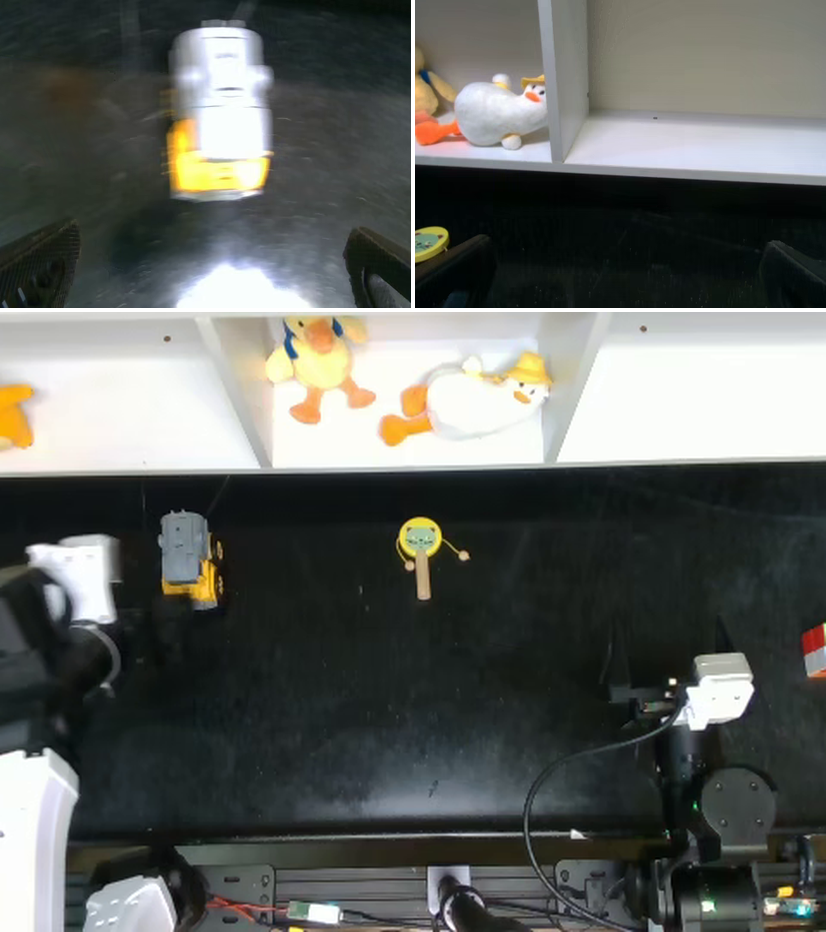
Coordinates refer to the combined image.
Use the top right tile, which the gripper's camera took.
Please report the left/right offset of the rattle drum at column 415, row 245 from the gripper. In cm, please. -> With respect to the gripper tips, the lateral displacement of the rattle drum at column 415, row 245 is 23.1cm left.
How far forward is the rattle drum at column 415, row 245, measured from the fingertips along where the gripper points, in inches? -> Counting only the direction the gripper points, the rattle drum at column 415, row 245 is ahead of the jaw tips by 5.5in.
